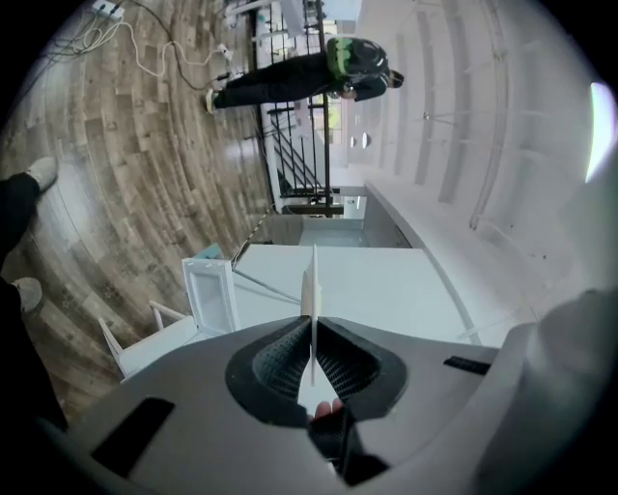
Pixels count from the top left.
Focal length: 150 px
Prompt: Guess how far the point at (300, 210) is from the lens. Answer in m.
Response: 2.604 m.

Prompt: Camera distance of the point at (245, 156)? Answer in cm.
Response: 154.9 cm.

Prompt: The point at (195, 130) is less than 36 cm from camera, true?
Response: No.

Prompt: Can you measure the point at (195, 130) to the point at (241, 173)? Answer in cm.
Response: 75.5 cm.

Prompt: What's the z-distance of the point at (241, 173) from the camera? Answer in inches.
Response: 60.2 in.

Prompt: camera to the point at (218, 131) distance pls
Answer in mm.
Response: 1028 mm.

